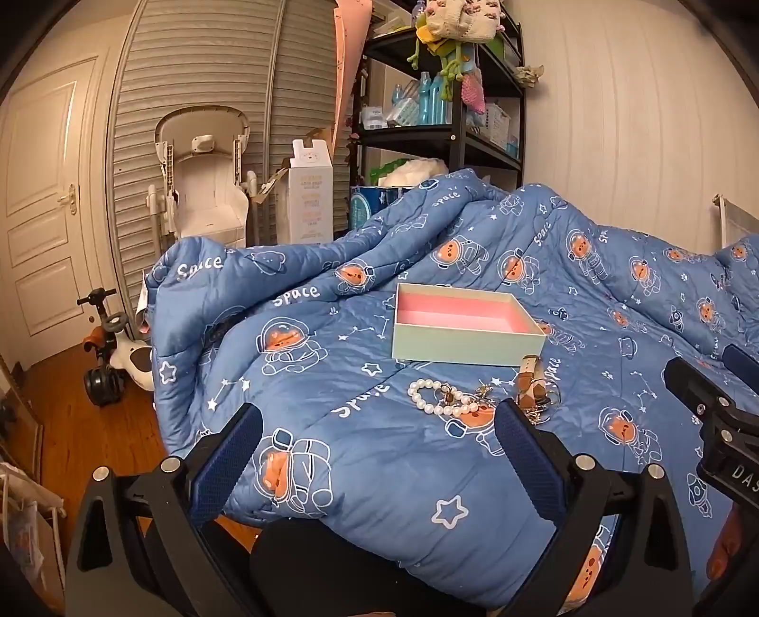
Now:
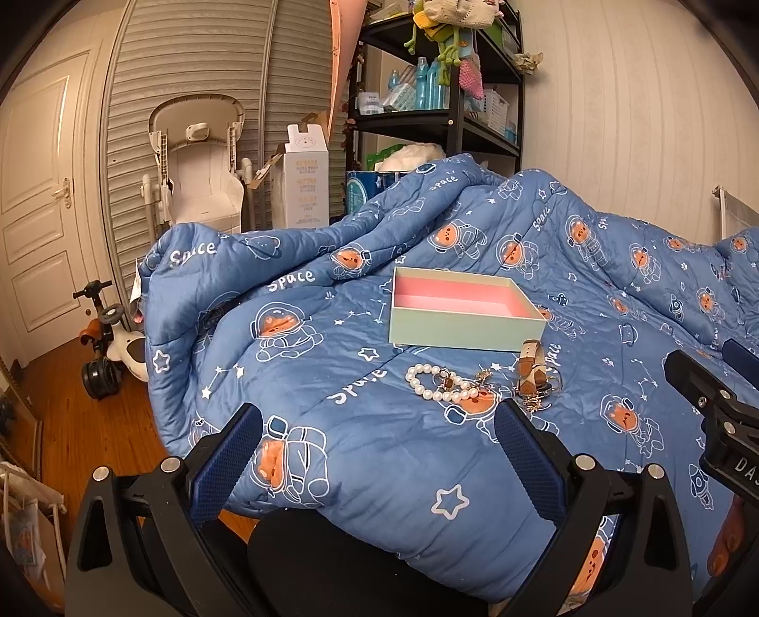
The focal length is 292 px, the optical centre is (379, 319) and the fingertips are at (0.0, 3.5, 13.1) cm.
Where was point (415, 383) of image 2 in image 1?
[417, 398]
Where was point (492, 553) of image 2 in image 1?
[489, 561]
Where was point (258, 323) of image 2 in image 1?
[263, 338]
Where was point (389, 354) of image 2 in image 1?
[391, 369]
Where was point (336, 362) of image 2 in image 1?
[340, 376]
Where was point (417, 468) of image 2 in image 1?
[417, 480]
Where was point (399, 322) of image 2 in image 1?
[401, 337]
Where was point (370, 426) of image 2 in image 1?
[372, 440]
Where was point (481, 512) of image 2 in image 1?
[479, 522]
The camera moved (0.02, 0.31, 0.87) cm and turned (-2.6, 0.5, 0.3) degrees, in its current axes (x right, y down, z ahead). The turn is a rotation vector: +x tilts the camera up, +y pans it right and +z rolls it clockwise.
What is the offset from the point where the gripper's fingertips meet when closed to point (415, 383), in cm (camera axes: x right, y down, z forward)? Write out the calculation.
In image 1: (417, 398)
Lens distortion: small
Corrected for the turn = (417, 398) rotated by (2.6, -0.5, -0.3) degrees = (414, 384)
Disparity in x = 414 − 415 = -1 px, too small to triangulate
Depth ≈ 28.0 cm
Right of the camera ≈ 3.6 cm
Down from the camera ≈ 6.3 cm
Offset = (right, down, depth) − fingertips = (3.6, 6.3, 28.0) − (0.0, 3.5, 13.1) = (3.6, 2.8, 14.9) cm
Between the fingers? no
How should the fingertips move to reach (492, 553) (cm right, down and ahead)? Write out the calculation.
In image 1: (489, 561)
Lens distortion: too large to triangulate
Depth ≈ 13.6 cm
Right of the camera ≈ 7.5 cm
Down from the camera ≈ 15.6 cm
Offset = (right, down, depth) − fingertips = (7.5, 15.6, 13.6) − (0.0, 3.5, 13.1) = (7.5, 12.1, 0.5) cm
Between the fingers? no
